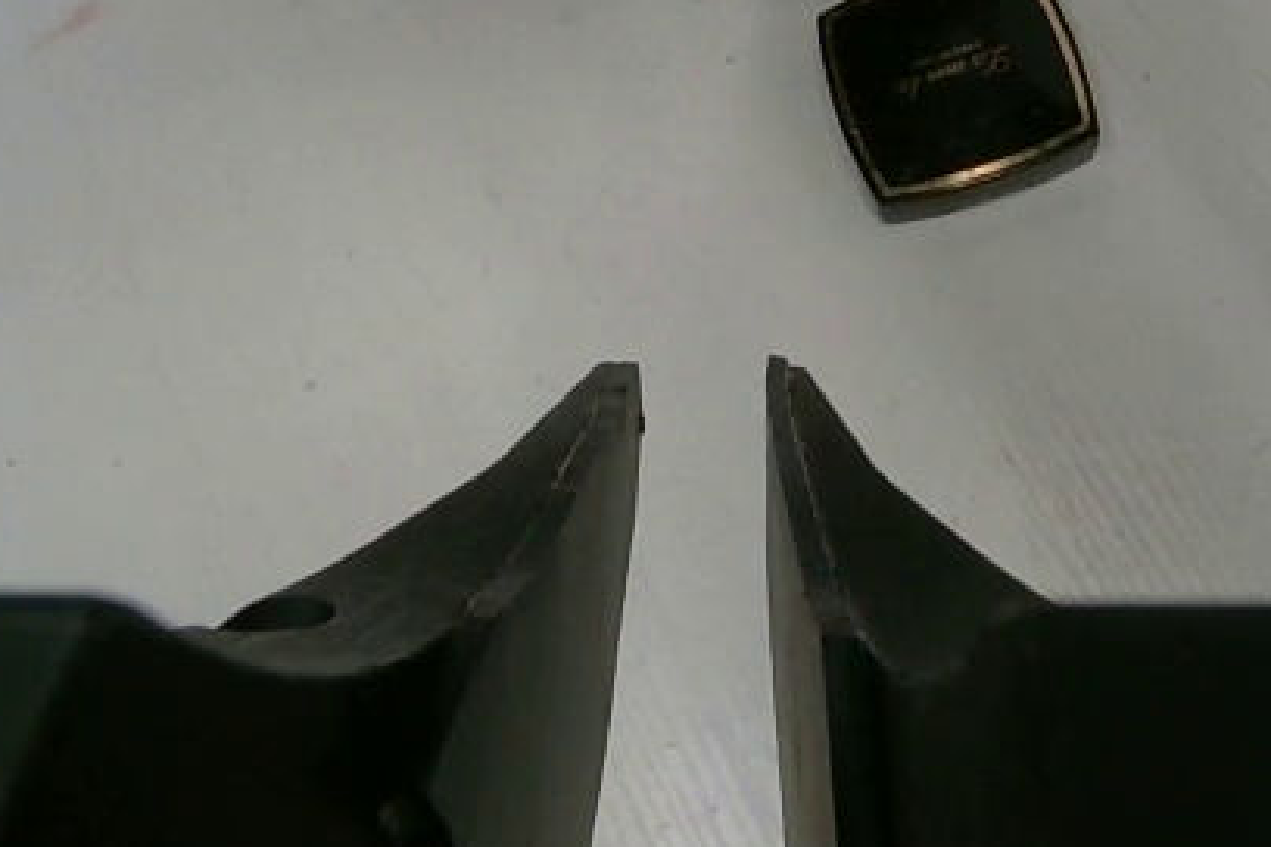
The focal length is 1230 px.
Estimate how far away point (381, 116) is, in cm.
38.8
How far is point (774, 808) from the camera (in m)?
0.302
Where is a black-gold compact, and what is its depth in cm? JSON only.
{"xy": [954, 70], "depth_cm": 33.3}
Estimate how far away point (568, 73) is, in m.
0.379
